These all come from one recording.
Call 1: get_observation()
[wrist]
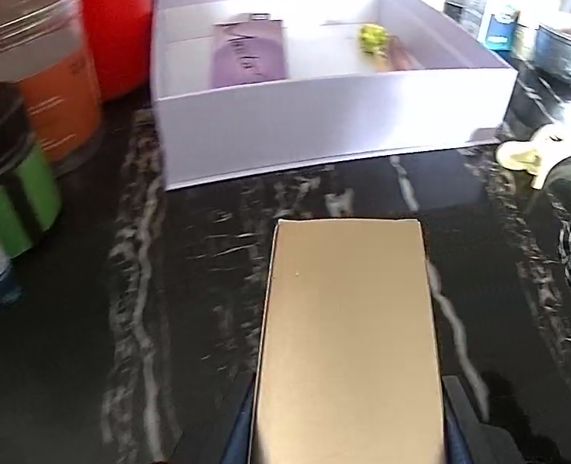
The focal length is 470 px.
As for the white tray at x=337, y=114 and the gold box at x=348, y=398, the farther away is the white tray.
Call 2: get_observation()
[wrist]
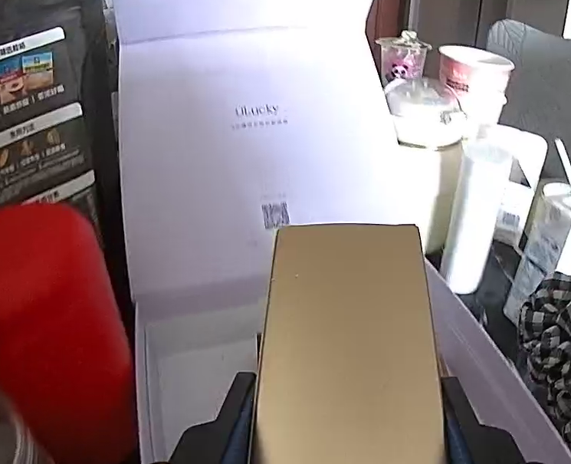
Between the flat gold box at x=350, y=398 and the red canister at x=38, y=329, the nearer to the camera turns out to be the flat gold box.
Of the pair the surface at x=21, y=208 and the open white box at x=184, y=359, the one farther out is the open white box at x=184, y=359.
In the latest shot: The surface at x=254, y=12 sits 379 mm from the camera.
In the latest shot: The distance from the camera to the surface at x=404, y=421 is 98 mm.
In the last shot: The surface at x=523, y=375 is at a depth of 322 mm.
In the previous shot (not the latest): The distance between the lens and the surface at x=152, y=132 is 313 mm.
